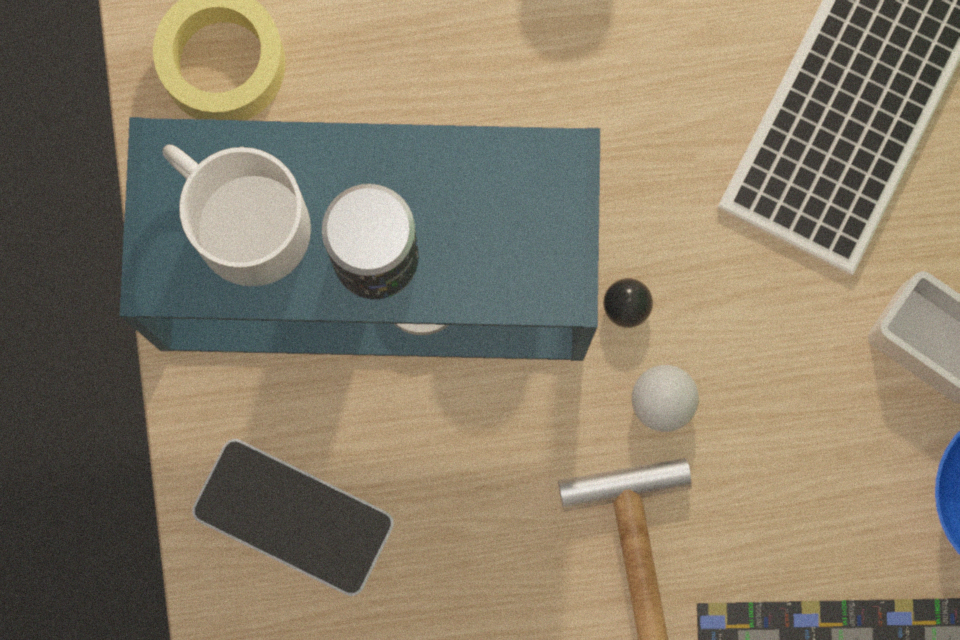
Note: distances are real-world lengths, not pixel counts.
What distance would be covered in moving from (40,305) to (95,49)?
33.2 centimetres

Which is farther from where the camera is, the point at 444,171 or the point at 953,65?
the point at 953,65

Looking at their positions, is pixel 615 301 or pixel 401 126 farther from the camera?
pixel 615 301

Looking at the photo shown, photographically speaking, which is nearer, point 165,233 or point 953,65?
point 165,233

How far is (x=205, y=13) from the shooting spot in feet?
6.04

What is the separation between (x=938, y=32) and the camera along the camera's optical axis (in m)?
1.86

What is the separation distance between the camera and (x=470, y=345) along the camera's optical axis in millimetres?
1824

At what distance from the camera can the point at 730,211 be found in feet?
6.03

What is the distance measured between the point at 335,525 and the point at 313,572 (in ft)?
0.14

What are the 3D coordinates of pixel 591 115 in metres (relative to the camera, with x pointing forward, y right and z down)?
(1.864, 0.098, -0.179)

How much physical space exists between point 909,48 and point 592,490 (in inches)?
18.76

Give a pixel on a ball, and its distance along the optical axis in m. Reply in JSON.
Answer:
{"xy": [628, 302], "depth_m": 1.797}

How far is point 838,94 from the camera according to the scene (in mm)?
1850

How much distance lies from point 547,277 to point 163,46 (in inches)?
16.80

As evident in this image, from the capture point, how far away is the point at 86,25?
2.69 m

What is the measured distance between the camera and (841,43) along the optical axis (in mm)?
1859

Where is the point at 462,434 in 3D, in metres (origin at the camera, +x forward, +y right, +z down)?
(1.824, -0.015, 0.098)

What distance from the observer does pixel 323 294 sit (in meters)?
1.63
